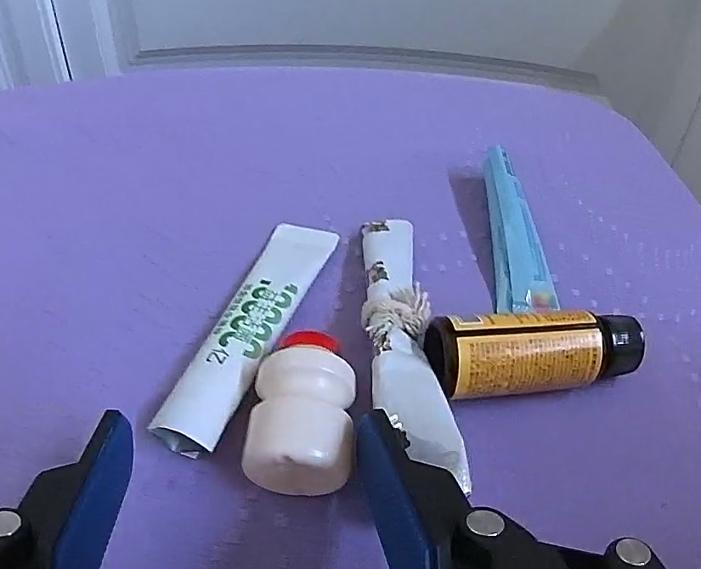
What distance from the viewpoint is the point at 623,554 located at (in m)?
0.067

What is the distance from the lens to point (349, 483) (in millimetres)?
128

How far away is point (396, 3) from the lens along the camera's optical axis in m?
0.525

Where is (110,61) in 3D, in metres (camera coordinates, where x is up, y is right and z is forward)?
(0.273, -0.277, 0.541)

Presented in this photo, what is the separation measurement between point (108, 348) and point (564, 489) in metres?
0.141

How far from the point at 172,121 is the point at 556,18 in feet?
1.700

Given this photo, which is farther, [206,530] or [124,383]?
[124,383]

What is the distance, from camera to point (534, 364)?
5.43 inches

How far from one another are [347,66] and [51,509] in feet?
1.933

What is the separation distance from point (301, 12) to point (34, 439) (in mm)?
531

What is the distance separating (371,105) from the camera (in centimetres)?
25.8

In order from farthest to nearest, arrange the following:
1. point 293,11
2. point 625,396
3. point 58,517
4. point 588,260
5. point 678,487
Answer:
point 293,11 > point 588,260 > point 625,396 > point 678,487 > point 58,517

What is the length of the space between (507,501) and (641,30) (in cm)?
66.4

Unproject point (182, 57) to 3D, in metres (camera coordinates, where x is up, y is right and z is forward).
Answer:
(0.269, -0.187, 0.550)

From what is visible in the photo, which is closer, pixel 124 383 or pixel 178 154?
pixel 124 383

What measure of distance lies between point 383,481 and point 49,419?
9.7 centimetres

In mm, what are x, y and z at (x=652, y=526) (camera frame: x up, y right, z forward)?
(-68, 92, 123)

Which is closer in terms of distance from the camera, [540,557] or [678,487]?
[540,557]

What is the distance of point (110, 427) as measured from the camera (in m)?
0.095

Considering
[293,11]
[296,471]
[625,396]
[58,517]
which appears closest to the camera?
[58,517]

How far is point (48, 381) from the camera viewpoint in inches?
5.36

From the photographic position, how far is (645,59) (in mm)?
577

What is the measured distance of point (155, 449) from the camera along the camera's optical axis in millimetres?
127
